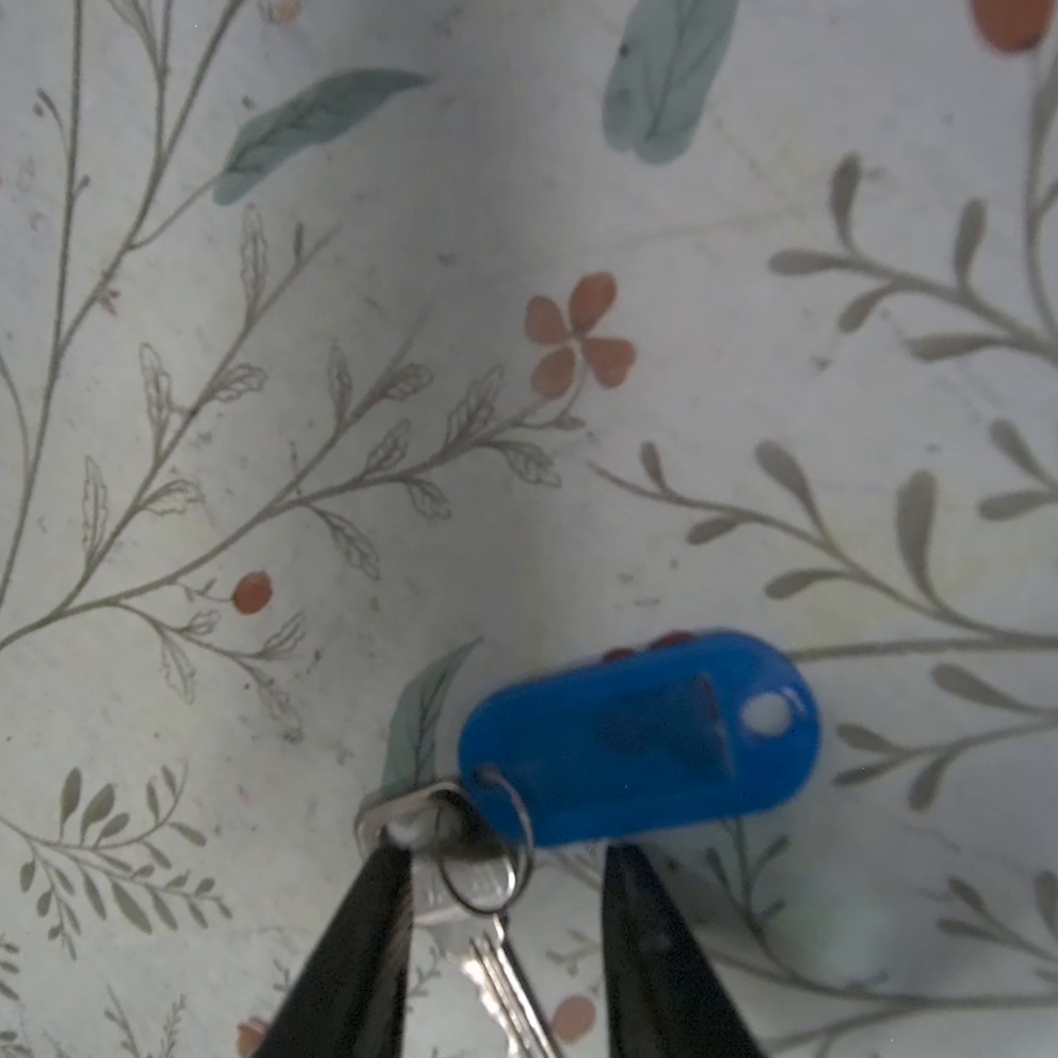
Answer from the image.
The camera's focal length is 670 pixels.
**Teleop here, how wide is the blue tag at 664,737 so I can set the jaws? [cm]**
Probably around 2.3 cm.

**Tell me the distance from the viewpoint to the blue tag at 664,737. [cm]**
Somewhere near 8.9 cm.

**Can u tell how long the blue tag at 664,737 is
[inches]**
Best guess, 1.9 in.

